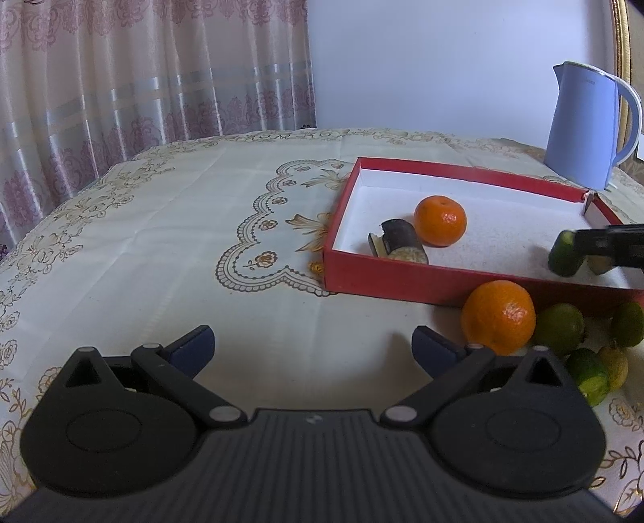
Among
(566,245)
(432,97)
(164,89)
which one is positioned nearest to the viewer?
(566,245)

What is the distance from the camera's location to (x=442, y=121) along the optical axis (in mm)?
1004

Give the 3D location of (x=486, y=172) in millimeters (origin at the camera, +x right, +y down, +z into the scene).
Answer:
(193, -92, 287)

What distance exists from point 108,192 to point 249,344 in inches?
16.13

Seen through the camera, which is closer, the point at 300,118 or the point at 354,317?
the point at 354,317

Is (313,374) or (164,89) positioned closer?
(313,374)

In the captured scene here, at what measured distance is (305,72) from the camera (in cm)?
113.0

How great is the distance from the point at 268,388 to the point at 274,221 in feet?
0.56

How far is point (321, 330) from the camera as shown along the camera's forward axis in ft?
0.57

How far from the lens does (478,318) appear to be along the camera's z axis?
0.443 ft

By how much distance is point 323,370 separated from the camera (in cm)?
14.9

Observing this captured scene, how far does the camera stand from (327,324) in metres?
0.17

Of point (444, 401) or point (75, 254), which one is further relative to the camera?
point (75, 254)

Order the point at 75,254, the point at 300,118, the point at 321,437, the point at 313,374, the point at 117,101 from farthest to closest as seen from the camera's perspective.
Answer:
the point at 300,118
the point at 117,101
the point at 75,254
the point at 313,374
the point at 321,437

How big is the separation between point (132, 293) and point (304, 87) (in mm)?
1236

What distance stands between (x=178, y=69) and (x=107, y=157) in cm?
35.4

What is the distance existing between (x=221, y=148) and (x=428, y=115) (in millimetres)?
864

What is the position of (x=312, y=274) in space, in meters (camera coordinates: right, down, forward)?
(-0.001, 0.013, 0.214)

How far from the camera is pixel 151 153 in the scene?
1.838 feet

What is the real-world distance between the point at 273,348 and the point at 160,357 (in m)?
0.09

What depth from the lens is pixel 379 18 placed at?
86.6cm

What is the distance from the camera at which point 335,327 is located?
17.4 cm

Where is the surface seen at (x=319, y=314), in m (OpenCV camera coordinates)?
(0.004, 0.036, 0.183)
